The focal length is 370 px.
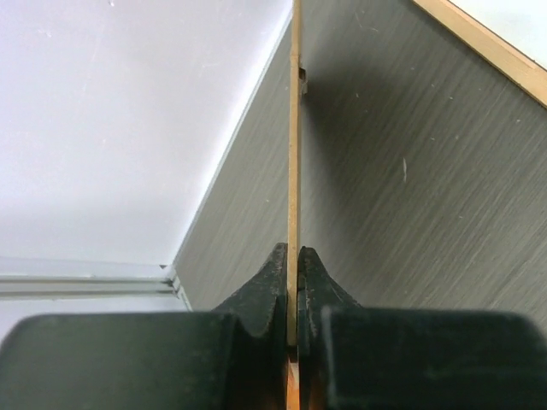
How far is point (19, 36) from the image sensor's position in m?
0.473

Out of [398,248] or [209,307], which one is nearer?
[398,248]

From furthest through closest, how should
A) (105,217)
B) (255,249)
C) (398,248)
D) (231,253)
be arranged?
(105,217)
(231,253)
(255,249)
(398,248)

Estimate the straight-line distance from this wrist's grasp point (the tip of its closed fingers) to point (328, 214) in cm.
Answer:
31.5

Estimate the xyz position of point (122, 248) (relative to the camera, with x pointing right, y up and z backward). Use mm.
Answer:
(-286, -83, -722)

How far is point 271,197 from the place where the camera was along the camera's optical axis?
0.551 metres

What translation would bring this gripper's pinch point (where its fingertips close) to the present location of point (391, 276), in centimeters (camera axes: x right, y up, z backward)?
(11.6, -5.6, -22.8)

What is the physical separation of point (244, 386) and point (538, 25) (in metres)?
0.387

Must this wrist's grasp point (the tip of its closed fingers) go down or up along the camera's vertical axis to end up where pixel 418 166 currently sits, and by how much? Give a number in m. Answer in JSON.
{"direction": "up", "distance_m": 0.058}

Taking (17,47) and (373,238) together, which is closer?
(373,238)

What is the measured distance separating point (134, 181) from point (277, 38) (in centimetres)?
34.1

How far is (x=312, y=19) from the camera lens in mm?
536

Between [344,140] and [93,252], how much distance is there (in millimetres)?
511

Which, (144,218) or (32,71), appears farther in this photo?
(144,218)

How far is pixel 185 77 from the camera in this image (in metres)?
0.590

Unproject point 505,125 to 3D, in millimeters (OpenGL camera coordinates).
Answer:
(204, 69, -309)

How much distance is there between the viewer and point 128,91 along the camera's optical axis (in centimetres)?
56.6

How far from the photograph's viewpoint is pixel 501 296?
29.4 centimetres

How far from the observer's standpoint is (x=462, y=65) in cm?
34.7

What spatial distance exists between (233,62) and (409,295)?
458mm

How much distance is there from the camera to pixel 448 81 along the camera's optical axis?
357mm

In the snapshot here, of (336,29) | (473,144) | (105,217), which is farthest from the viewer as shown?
(105,217)

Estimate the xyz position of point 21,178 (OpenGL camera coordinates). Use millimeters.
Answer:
(-371, 38, -568)

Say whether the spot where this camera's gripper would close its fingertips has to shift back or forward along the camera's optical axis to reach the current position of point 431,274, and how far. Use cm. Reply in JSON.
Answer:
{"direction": "forward", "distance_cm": 19.5}

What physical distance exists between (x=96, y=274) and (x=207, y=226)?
0.235 meters

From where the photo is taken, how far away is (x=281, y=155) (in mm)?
549
